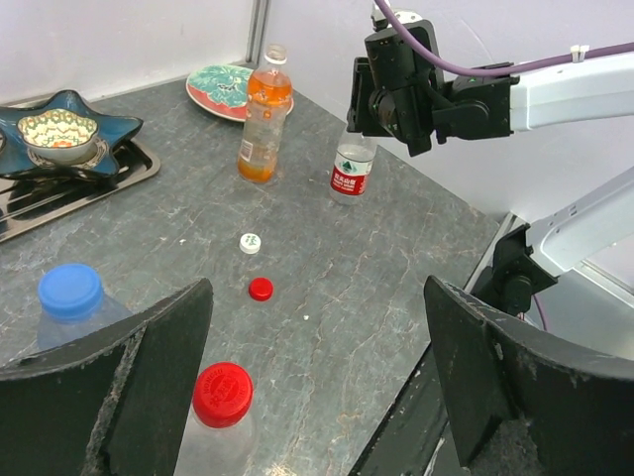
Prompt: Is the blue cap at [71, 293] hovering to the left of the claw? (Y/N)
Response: Y

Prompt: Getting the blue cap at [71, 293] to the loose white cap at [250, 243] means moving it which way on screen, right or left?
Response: right

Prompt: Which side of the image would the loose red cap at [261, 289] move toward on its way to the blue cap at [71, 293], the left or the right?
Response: left

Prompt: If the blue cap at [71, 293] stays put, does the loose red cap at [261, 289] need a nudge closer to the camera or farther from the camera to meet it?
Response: closer

